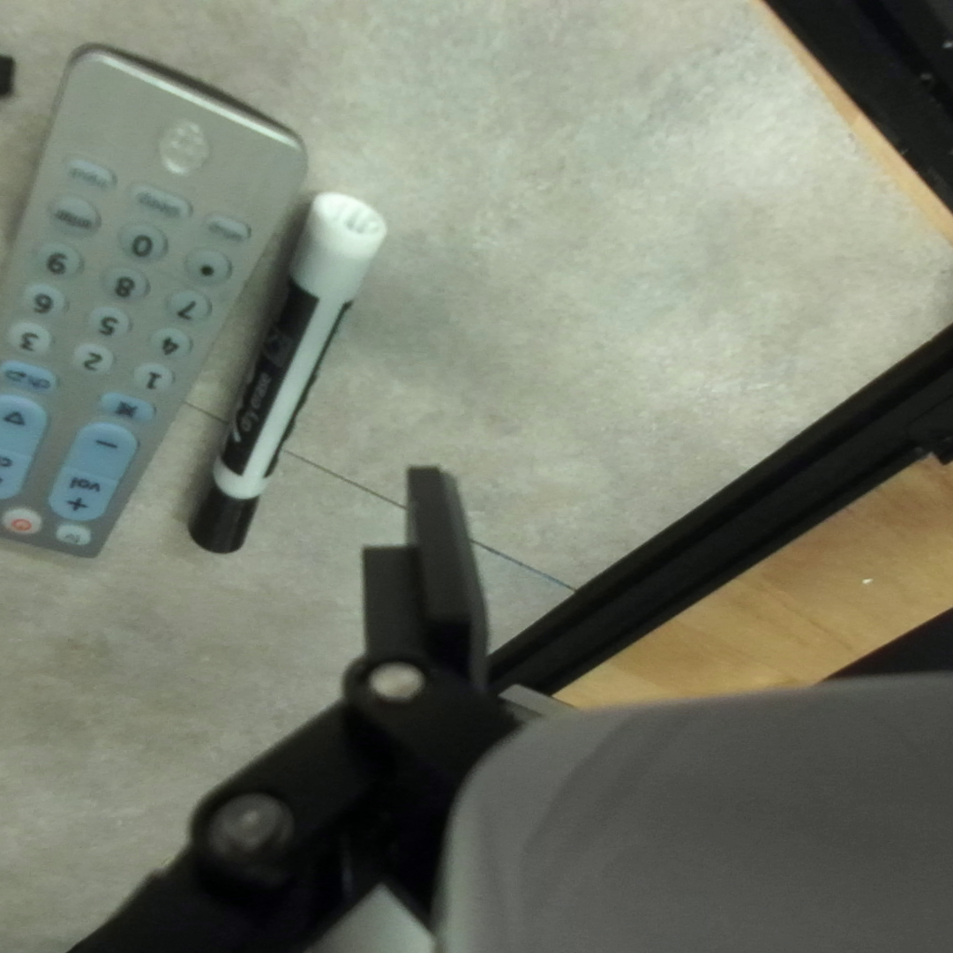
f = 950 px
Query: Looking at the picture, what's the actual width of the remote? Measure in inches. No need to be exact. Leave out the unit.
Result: 2
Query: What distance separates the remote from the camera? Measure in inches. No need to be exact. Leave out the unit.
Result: 7
